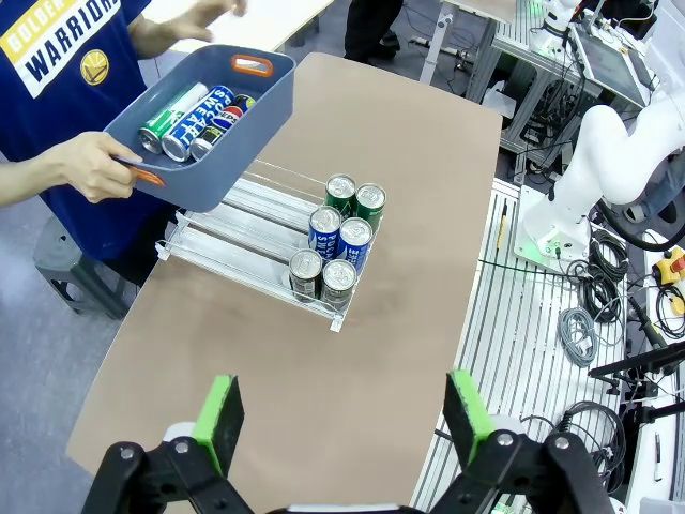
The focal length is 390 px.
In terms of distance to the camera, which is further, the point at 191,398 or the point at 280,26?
the point at 280,26

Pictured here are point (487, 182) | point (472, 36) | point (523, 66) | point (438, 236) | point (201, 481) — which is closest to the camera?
point (201, 481)

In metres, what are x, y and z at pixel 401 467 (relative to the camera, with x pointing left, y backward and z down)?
(-0.096, -0.581, 0.349)

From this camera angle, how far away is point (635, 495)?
24.83 inches

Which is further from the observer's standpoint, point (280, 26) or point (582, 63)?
point (582, 63)

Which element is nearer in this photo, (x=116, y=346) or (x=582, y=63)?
(x=116, y=346)

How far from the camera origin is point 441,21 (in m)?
1.505

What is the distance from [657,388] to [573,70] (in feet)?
4.843

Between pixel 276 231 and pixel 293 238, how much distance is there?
0.121 ft

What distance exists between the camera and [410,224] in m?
0.791

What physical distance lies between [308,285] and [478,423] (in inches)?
19.89

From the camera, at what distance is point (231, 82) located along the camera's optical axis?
1.996 feet

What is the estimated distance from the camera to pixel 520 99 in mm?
2061

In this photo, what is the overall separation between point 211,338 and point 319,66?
0.787 metres

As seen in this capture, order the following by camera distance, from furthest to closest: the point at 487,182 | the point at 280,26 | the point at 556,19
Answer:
the point at 556,19 → the point at 280,26 → the point at 487,182

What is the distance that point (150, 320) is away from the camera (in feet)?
2.119

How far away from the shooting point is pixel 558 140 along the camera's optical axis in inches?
73.84

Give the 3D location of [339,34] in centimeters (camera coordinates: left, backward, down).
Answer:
(3.5, -247.8, -163.8)

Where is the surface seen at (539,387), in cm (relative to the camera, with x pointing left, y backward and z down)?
(-46.1, -79.7, 29.9)

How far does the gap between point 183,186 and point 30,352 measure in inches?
64.17

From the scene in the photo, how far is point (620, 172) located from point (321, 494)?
814mm

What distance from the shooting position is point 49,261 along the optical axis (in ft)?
3.727

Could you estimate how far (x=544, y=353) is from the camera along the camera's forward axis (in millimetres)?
835
